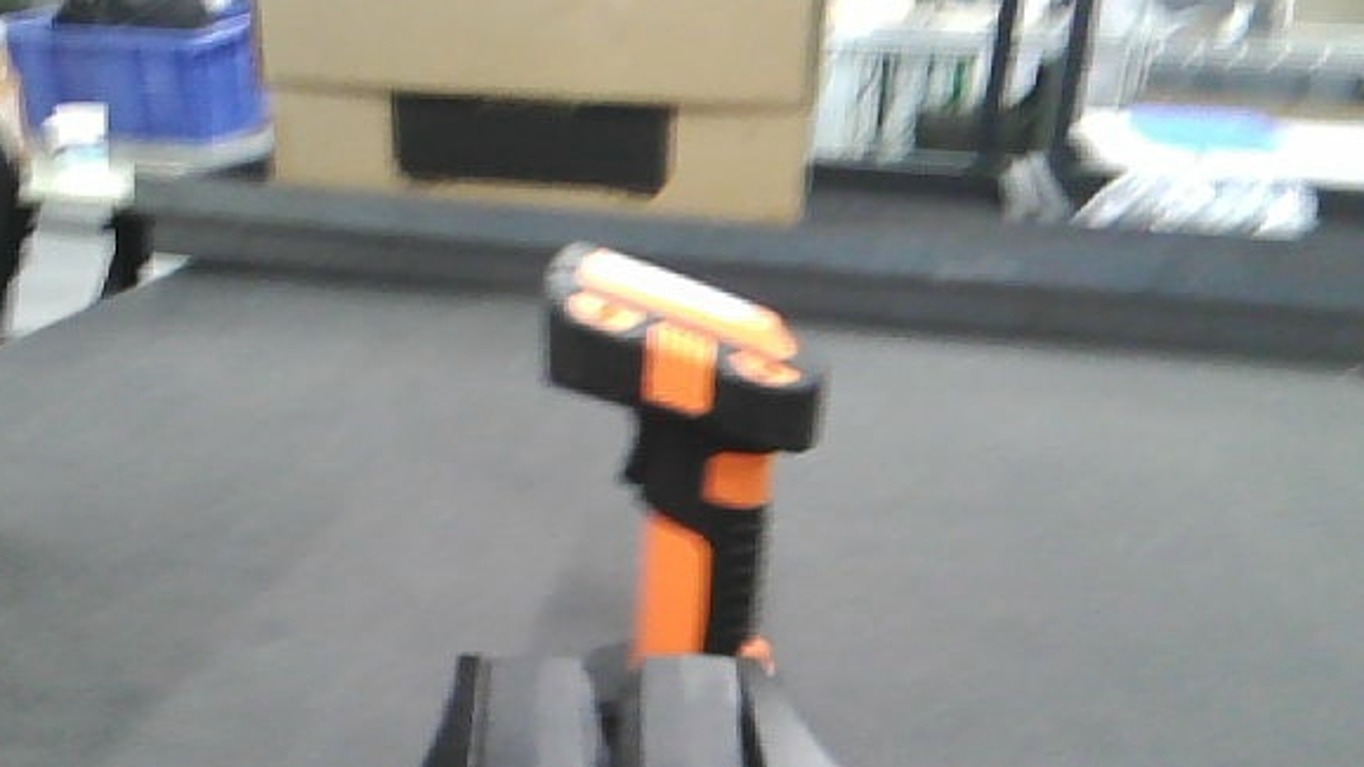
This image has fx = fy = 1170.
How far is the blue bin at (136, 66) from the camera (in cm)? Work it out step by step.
True span ≈ 17.9 cm
Opposite edges: (134, 26), (141, 139)
Span in the image = √((141 − 134)² + (139 − 26)²) = 113 px
Distance from the camera = focal length × true span ÷ span in the image = 1170 × 17.9 ÷ 113 = 185.3 cm
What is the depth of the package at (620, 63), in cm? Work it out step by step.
True span ≈ 49.0 cm
Opposite edges: (262, 40), (815, 77)
Span in the image = √((815 − 262)² + (77 − 40)²) = 554 px
Distance from the camera = focal length × true span ÷ span in the image = 1170 × 49.0 ÷ 554 = 103.5 cm
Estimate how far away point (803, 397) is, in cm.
39.5
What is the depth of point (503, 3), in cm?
99.4
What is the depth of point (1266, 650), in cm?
52.5
